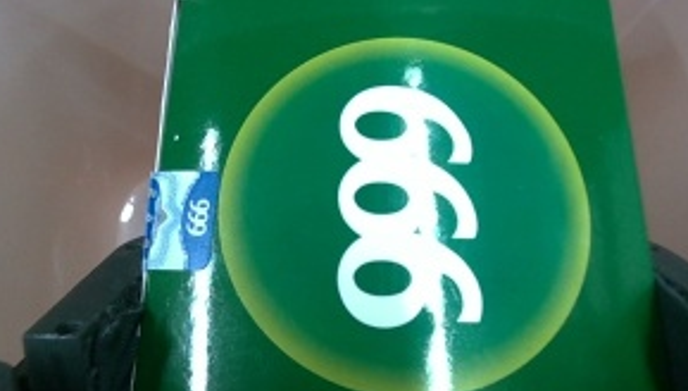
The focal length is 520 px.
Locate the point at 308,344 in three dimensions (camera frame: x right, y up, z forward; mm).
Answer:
(-5, -22, 75)

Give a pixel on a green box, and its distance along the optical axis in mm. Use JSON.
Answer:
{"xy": [396, 249], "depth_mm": 79}

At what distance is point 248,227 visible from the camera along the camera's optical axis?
3.15 inches

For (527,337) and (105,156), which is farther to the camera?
(105,156)

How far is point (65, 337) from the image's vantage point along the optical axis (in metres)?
0.061

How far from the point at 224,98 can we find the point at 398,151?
0.030m

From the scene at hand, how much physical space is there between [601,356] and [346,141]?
51mm

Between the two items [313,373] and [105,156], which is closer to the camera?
[313,373]

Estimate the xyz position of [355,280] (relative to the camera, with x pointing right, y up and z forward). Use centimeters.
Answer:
(0.2, -1.3, 7.8)

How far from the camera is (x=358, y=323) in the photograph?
7.6 centimetres

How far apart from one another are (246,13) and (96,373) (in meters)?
0.062

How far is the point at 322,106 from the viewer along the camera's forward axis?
8.6 cm

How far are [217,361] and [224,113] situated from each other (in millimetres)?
39

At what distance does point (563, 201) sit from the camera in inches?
3.24

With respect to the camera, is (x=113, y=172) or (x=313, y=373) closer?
(x=313, y=373)

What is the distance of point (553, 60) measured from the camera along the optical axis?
0.089 meters

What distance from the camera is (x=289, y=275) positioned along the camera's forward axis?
0.256ft

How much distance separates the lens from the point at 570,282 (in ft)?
0.258
